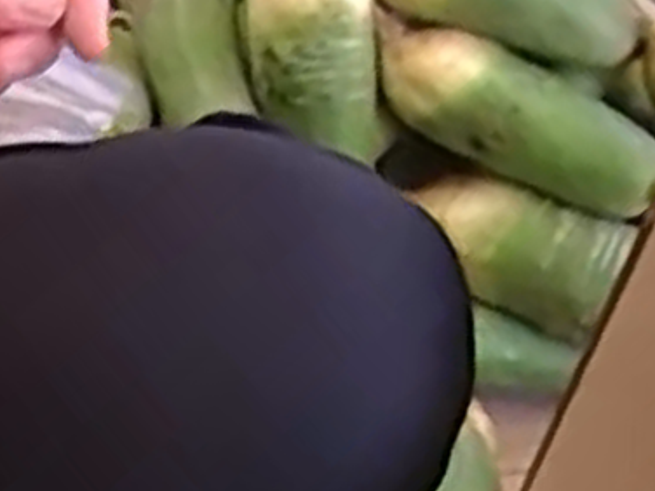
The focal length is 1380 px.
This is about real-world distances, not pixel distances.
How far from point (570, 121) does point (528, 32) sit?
0.198 feet

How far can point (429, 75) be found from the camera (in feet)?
2.501

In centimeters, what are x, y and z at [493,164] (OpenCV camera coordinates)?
(9.1, -4.4, 77.5)

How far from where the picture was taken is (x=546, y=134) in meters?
0.766

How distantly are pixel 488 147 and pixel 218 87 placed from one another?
0.496ft

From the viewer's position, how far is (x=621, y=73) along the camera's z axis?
0.822m

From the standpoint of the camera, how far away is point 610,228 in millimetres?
773

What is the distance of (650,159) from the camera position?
780mm

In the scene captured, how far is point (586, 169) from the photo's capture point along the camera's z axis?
76.0cm

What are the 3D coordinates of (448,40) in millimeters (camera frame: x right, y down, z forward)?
(64, -110, 760)

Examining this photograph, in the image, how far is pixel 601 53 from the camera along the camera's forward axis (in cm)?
78.3

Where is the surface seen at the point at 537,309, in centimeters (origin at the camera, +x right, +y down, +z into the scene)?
(11.5, 3.6, 78.0)

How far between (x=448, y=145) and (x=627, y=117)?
104 mm

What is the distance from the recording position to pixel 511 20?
2.558ft

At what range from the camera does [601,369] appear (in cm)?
51.9

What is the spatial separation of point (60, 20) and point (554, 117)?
40.6 cm

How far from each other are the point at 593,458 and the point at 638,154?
0.256m
